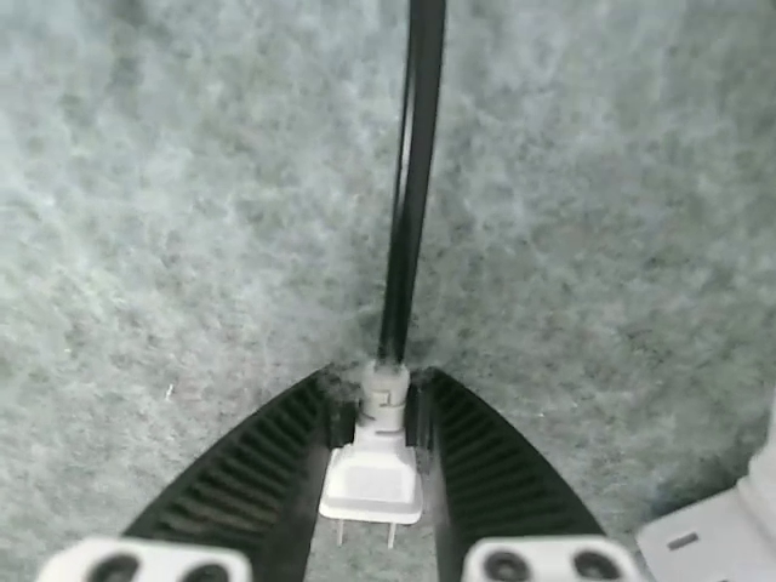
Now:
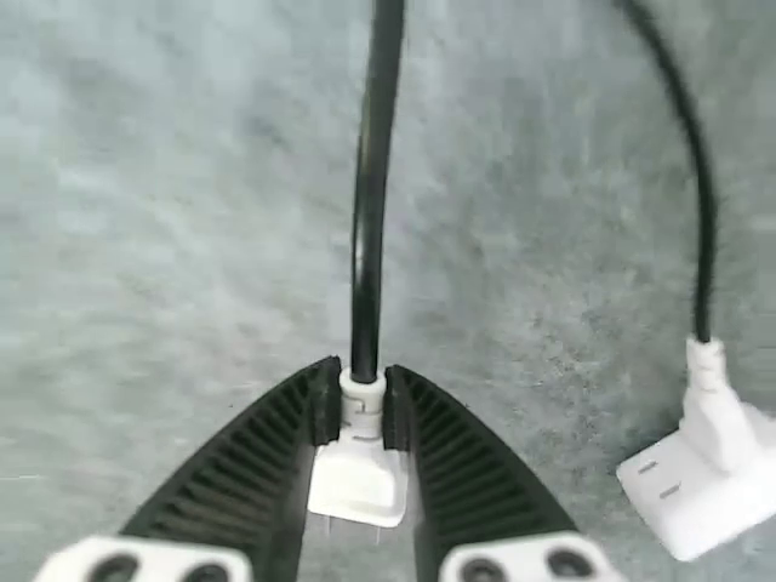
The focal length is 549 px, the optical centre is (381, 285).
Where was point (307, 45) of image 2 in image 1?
out of view
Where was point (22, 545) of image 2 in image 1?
out of view
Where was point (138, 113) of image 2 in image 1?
out of view
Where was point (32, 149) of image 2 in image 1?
out of view
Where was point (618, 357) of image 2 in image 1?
[662, 389]
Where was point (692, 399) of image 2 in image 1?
[763, 461]
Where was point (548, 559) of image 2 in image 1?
on the gripper
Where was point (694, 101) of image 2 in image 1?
out of view
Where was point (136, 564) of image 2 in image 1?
on the gripper
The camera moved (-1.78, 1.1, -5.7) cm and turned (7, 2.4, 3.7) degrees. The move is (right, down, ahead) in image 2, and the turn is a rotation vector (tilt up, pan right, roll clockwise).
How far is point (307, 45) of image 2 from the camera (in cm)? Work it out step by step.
Same point in image 1: out of view, so can't triangulate
Estimated depth ~ 14.5 cm
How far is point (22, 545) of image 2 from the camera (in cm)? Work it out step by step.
Same point in image 1: out of view, so can't triangulate
Estimated depth ~ 20.7 cm
